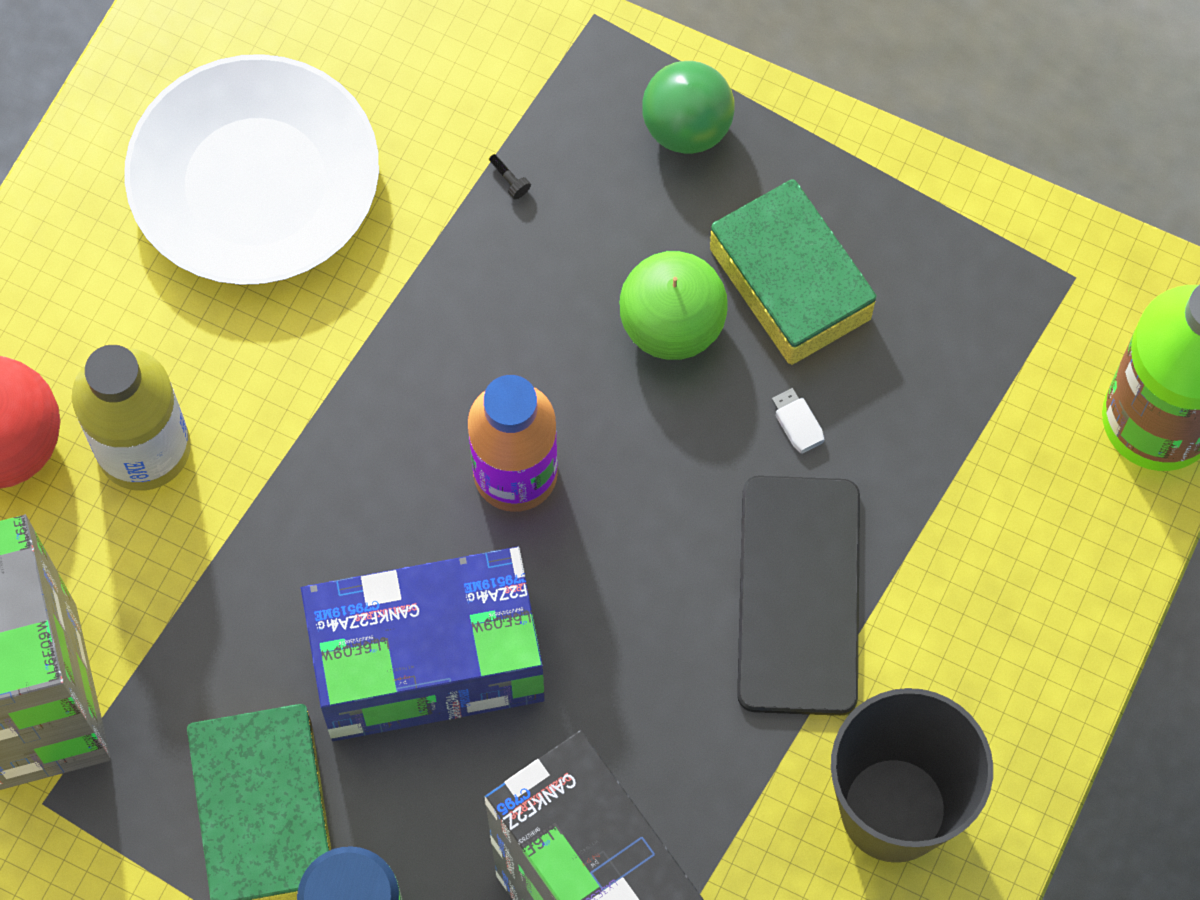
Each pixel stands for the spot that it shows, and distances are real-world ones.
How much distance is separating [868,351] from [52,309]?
1.627 ft

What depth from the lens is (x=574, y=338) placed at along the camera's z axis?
69.26 inches

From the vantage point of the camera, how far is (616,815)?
4.786 feet

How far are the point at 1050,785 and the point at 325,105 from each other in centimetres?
60.4

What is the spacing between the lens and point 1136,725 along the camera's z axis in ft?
8.192

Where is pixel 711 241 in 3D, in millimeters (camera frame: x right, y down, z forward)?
(68, -127, 1765)

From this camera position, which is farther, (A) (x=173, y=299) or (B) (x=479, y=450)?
(A) (x=173, y=299)

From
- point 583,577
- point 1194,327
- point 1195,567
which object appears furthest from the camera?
point 1195,567

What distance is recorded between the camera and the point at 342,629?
1617 mm

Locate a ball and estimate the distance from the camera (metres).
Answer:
(688, 107), 1.754 metres

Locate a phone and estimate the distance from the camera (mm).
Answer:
[799,596], 1694 mm

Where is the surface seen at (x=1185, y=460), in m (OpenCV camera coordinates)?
(0.346, 0.006, 1.718)

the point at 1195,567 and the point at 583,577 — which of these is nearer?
the point at 583,577

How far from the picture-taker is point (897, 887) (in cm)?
164.3

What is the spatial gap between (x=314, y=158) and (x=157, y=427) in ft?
0.767

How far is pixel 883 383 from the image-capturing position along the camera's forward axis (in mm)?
1749

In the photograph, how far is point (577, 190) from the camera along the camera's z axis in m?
1.794

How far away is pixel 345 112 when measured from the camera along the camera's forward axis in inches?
70.50

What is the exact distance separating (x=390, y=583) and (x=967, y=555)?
345mm
